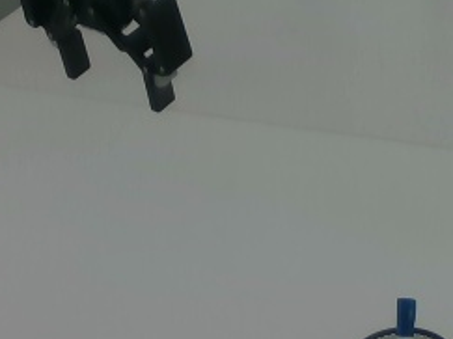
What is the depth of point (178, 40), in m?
0.824
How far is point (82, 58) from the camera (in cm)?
91.5
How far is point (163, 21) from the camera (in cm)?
80.7
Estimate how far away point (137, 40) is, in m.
0.831
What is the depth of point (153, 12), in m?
0.795
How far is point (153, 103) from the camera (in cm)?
86.1
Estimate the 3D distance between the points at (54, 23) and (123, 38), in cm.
7.2
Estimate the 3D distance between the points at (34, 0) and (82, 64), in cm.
6.9
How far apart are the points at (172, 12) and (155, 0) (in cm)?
1.8
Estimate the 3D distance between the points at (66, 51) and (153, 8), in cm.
13.2
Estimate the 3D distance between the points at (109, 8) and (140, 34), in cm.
3.1
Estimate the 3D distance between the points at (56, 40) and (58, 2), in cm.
5.5
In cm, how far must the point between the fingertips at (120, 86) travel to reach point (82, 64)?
4.4
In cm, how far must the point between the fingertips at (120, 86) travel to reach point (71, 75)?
4.4
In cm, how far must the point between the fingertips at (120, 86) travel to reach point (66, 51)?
5.1
